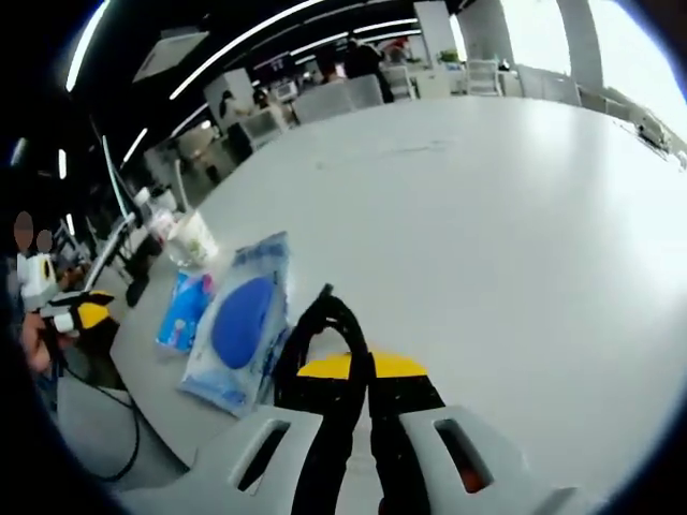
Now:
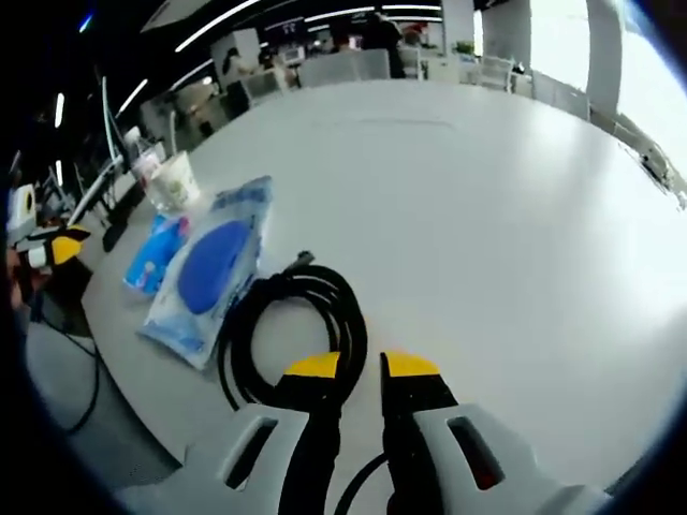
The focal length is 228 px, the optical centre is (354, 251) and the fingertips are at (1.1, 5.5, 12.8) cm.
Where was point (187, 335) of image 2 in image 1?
[228, 389]
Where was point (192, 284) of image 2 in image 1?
[226, 341]
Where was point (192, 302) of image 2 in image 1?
[228, 357]
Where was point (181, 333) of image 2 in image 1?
[222, 387]
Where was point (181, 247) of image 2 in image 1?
[209, 304]
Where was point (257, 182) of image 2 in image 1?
[274, 238]
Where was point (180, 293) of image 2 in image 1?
[215, 349]
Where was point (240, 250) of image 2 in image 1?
[268, 306]
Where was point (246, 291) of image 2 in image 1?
[280, 347]
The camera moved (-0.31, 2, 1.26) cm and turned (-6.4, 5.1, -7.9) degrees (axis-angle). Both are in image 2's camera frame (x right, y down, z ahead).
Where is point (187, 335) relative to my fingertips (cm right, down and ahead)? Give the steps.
Same point in image 1: (228, 389)
Lens distortion: too large to triangulate
Depth ≈ 14.6 cm
Right of the camera ≈ -14.4 cm
Down from the camera ≈ 7.3 cm
Offset = (right, down, depth) − fingertips = (-14.4, 7.3, 14.6) − (1.1, 5.5, 12.8) = (-15.5, 1.8, 1.8) cm
Between the fingers? no
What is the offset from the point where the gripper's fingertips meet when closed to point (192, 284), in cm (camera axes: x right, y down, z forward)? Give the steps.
Same point in image 1: (226, 341)
Lens distortion: too large to triangulate
Depth ≈ 18.2 cm
Right of the camera ≈ -16.1 cm
Down from the camera ≈ 3.4 cm
Offset = (right, down, depth) − fingertips = (-16.1, 3.4, 18.2) − (1.1, 5.5, 12.8) = (-17.2, -2.1, 5.4) cm
Between the fingers? no
